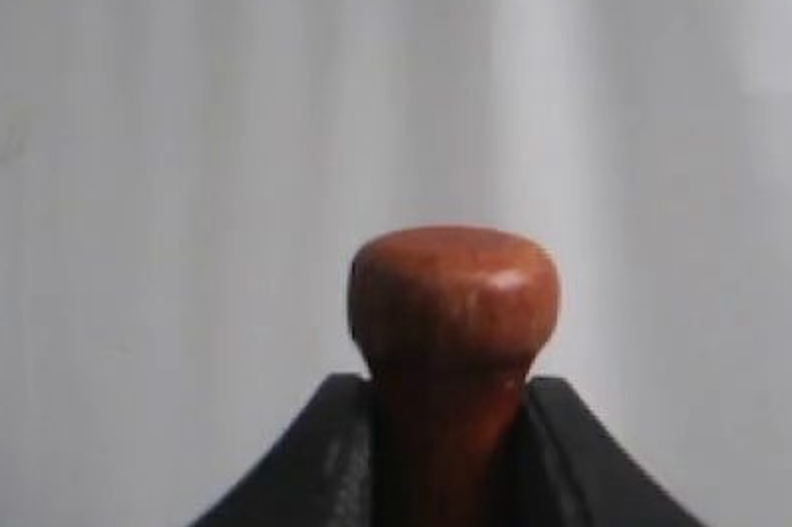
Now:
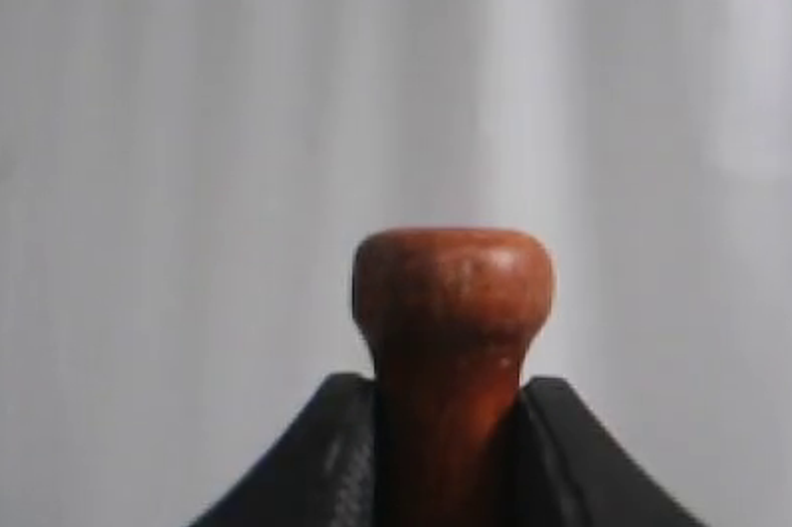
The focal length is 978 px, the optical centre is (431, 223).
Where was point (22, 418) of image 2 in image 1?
[40, 400]
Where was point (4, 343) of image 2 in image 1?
[20, 324]
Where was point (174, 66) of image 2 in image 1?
[176, 29]
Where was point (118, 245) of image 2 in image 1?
[128, 217]
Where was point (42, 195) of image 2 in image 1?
[51, 172]
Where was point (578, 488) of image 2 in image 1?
on the gripper
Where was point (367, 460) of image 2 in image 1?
on the gripper
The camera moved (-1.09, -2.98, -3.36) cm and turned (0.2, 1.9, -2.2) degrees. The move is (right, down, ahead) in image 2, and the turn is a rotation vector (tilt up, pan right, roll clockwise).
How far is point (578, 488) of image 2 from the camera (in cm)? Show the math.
Same point in image 1: it moves with the camera, so can't triangulate
Depth by eye ≈ 8.7 cm
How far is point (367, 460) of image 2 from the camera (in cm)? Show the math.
Same point in image 1: it moves with the camera, so can't triangulate
Depth by eye ≈ 9.3 cm
